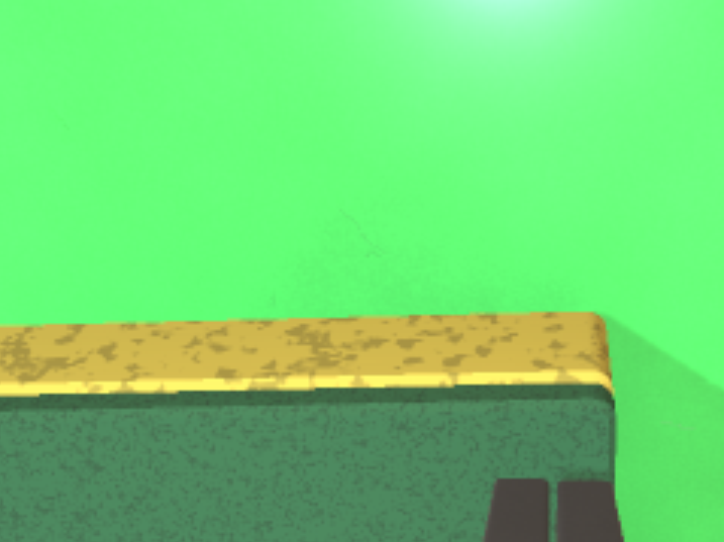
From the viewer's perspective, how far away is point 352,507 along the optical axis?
0.134 meters

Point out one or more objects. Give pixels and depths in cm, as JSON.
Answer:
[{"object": "sponge", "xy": [246, 501], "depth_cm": 13.7}]

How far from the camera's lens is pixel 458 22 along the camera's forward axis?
0.130m

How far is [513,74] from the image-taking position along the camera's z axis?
0.132m

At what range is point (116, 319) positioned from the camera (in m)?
0.160
